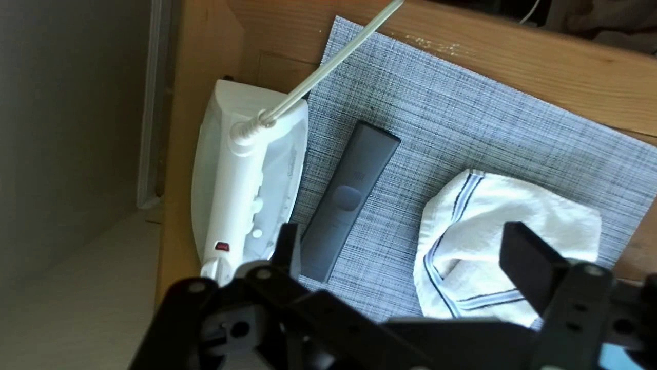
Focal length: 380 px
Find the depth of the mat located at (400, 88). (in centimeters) 41.5 cm
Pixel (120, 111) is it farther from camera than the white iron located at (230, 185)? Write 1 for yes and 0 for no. 1
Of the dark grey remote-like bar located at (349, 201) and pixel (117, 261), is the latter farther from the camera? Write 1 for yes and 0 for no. 1
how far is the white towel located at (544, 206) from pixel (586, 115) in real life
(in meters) 0.118 m
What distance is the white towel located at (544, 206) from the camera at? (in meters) 0.438 m
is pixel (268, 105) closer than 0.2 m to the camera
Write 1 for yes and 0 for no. 0
